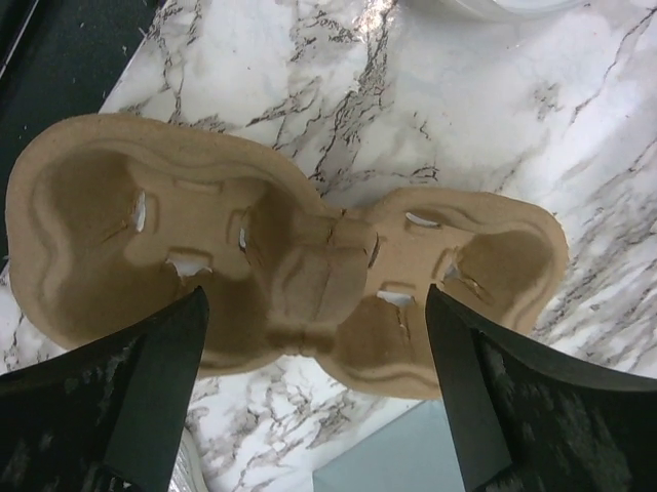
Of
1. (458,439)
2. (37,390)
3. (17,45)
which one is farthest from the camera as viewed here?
(17,45)

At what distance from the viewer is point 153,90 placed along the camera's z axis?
0.15 metres

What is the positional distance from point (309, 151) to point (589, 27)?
0.13 metres

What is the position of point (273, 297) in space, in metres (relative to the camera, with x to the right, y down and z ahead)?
(-0.023, 0.020, 0.159)

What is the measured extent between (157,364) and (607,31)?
0.692 feet

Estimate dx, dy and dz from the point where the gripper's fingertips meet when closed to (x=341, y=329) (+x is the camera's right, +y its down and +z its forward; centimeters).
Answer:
(1.1, 1.8, 3.7)

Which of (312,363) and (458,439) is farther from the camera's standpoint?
(312,363)

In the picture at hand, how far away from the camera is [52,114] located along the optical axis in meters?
0.15

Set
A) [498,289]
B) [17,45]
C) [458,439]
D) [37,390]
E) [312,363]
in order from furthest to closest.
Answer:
[312,363] → [498,289] → [17,45] → [458,439] → [37,390]

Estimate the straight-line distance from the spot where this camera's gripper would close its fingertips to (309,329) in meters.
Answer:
0.02

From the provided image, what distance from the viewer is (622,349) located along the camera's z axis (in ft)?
0.89

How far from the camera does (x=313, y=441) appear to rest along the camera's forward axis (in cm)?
27.4

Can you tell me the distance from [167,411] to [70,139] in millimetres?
84

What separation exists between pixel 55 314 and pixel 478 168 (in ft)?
0.62

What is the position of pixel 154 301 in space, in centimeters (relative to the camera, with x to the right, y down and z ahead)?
(-7.7, 2.3, 17.5)

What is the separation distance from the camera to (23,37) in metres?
0.14

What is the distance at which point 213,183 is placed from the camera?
0.17 meters

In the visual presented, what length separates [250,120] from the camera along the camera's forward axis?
16.5 cm

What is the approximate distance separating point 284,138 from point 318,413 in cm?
17.8

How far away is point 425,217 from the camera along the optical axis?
167mm

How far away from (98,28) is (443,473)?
0.889ft

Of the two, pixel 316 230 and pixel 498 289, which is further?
pixel 498 289

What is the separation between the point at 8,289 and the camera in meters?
0.19

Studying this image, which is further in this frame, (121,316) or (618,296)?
(618,296)

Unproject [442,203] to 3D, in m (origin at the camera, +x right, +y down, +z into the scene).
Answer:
(0.041, -0.016, 0.148)

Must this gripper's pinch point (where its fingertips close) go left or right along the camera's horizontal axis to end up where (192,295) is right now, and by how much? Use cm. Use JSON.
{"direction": "left", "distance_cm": 4.2}

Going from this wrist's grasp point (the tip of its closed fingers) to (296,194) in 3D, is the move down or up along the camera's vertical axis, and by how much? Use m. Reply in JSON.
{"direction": "up", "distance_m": 0.038}
